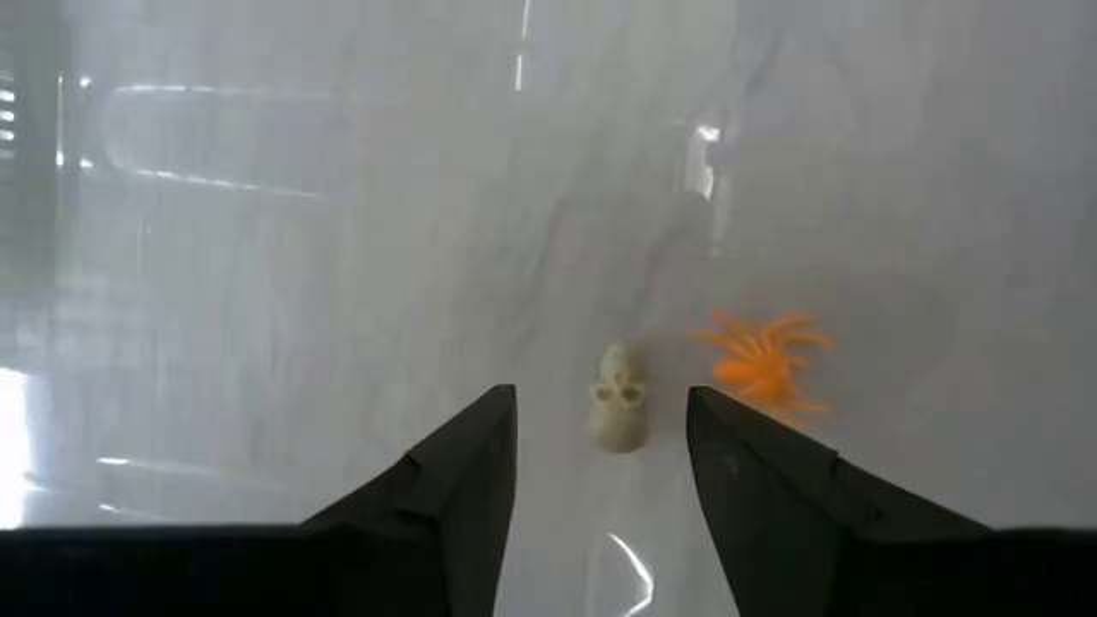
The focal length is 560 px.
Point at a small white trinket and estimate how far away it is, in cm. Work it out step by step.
Location: (619, 393)
Edge pixels: (617, 345), (617, 451)
Apparent size = 451 - 345 = 106 px
Physical size ≈ 2.5 cm
Depth = focal length * physical size / apparent size = 560 * 2.5 / 106 = 13.2 cm
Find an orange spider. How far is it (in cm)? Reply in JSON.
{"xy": [756, 367], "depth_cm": 13.1}
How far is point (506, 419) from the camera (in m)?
0.09
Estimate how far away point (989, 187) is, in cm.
12.1
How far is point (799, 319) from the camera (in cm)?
13.0
